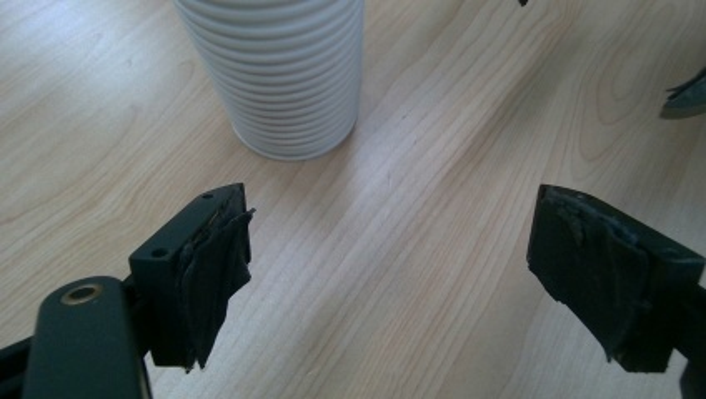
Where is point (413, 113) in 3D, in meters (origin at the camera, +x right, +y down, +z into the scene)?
(0.034, -0.049, 0.205)

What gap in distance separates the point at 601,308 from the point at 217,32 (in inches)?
5.27

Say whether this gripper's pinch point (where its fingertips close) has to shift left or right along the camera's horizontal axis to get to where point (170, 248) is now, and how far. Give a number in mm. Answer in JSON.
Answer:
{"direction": "left", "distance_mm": 44}

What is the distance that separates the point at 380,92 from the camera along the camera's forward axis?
211 mm

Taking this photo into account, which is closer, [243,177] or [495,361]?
[495,361]

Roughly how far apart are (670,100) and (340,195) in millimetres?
131

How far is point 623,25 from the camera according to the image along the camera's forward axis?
236mm

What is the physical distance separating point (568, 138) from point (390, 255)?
0.122 metres

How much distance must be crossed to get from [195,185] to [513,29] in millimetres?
218

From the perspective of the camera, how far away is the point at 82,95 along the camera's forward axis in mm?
207

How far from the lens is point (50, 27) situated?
22.9cm

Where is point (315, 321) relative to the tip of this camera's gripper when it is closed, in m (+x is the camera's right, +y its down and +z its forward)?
(-0.026, 0.046, 0.045)

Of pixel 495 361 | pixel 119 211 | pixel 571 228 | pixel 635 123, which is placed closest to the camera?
pixel 571 228

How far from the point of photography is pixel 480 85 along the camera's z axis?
0.702 ft

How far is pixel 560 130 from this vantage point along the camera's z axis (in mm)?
202

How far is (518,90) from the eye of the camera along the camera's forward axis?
0.698 ft

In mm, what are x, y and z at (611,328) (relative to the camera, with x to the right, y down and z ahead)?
(51, 26, 71)

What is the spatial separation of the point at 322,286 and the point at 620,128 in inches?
7.38

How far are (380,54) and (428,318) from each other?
0.516 feet

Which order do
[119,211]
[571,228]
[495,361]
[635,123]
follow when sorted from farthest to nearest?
[635,123] > [119,211] > [495,361] > [571,228]

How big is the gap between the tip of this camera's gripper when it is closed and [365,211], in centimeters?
6.7

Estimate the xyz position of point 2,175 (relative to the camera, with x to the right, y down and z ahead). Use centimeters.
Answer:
(-18.1, -1.3, 18.6)

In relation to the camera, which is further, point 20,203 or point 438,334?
point 20,203

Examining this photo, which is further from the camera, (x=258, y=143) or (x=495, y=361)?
(x=258, y=143)

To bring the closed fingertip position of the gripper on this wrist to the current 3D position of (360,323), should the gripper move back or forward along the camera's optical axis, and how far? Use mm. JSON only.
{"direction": "forward", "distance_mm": 45}

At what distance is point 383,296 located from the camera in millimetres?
163

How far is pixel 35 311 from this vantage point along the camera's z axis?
0.518 feet
